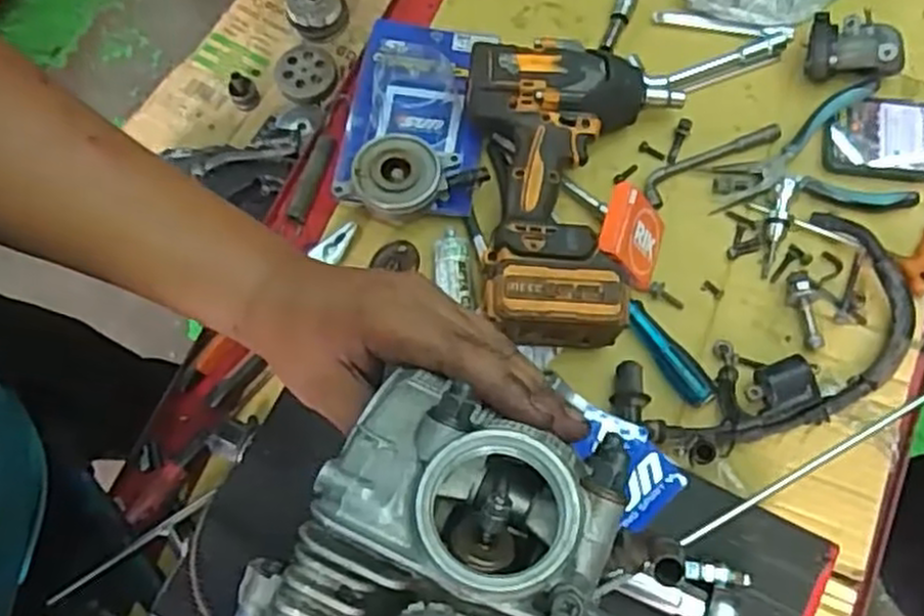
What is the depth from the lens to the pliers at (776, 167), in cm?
71.6
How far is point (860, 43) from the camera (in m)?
0.72
